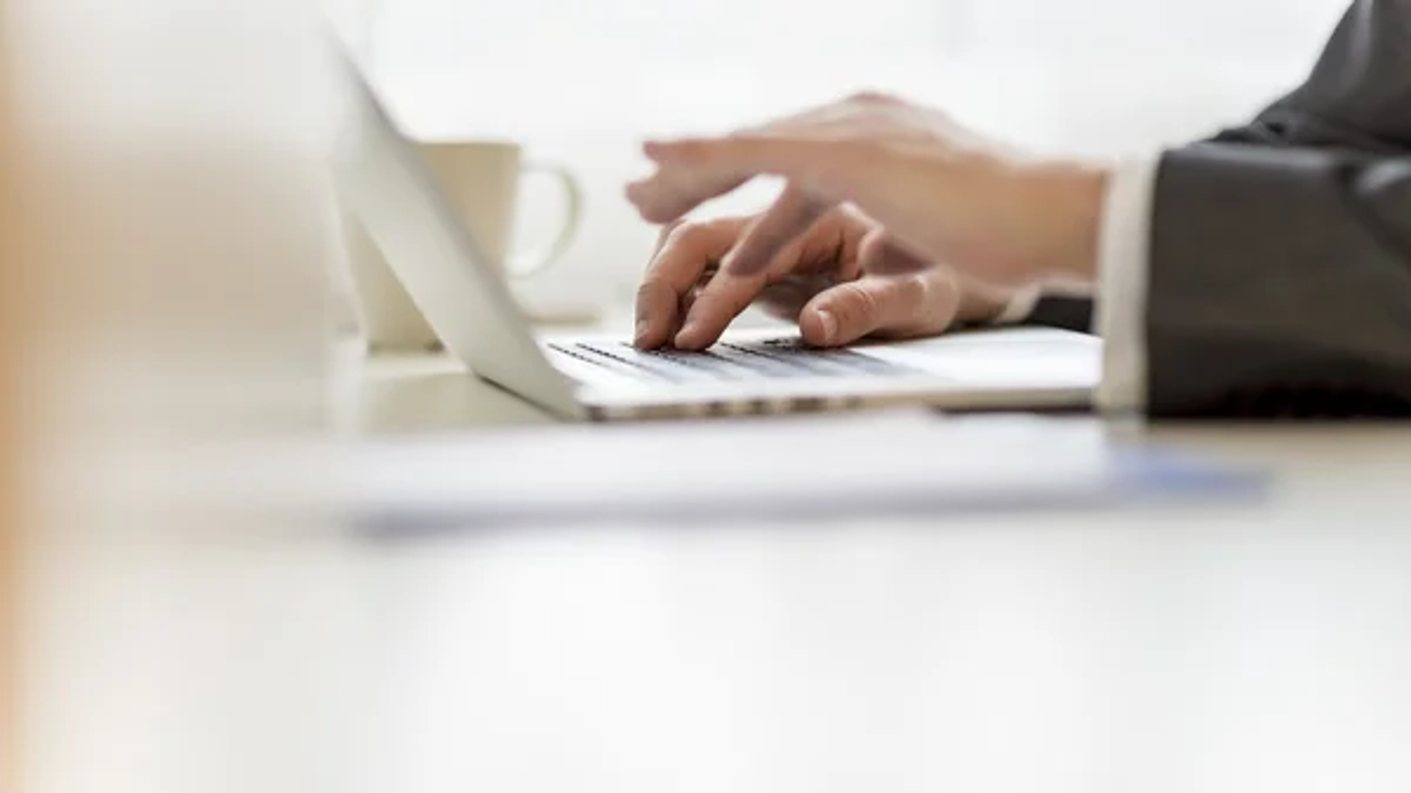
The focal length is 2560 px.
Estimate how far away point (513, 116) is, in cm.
167.3
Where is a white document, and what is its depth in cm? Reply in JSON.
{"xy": [770, 474], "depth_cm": 81.8}
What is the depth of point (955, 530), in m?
0.778
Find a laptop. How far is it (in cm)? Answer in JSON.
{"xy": [666, 380], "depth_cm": 101.5}
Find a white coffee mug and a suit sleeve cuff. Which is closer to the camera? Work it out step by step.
White coffee mug: pixel (485, 220), depth ≈ 132.4 cm
Suit sleeve cuff: pixel (1125, 283), depth ≈ 98.2 cm
Comparison: 98.2 < 132.4
Answer: suit sleeve cuff
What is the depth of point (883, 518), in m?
0.777
